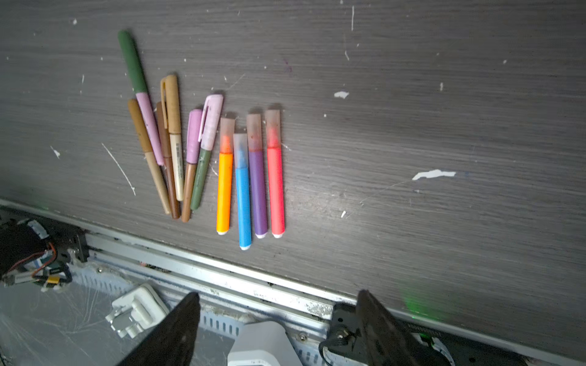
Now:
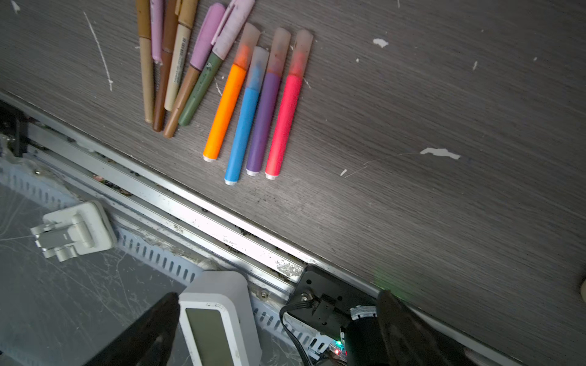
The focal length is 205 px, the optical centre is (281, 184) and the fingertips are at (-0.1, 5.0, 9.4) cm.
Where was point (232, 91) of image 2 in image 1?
[225, 173]
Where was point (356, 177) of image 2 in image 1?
[357, 216]
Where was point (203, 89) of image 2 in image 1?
[202, 177]
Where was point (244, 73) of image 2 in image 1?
[231, 157]
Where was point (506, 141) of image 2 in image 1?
[501, 146]
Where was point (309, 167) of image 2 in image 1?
[310, 216]
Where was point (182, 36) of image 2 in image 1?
[175, 142]
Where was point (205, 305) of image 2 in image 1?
[250, 362]
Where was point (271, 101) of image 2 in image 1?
[259, 173]
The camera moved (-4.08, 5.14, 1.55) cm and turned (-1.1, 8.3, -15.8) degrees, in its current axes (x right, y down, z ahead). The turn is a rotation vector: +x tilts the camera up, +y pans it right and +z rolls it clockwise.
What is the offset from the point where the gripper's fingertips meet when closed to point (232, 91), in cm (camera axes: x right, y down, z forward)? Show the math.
Match in image 1: (225, 173)
Lens distortion: small, but non-square pixels can throw off triangulation
Depth ~ 20.8 cm
Right of the camera ~ -4.9 cm
Down from the camera ~ -8.9 cm
Offset = (right, down, depth) - fingertips = (-4.9, -8.9, 20.8) - (-0.1, 5.0, 9.4) = (-4.8, -13.9, 11.4) cm
If I closed now, would that point be between the fingertips? no
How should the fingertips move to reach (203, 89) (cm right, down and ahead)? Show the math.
Match in image 1: (202, 177)
Lens distortion: small, but non-square pixels can throw off triangulation
Depth ~ 21.7 cm
Right of the camera ~ -8.2 cm
Down from the camera ~ -9.4 cm
Offset = (right, down, depth) - fingertips = (-8.2, -9.4, 21.7) - (-0.1, 5.0, 9.4) = (-8.1, -14.4, 12.3) cm
If I closed now, would that point be between the fingertips? no
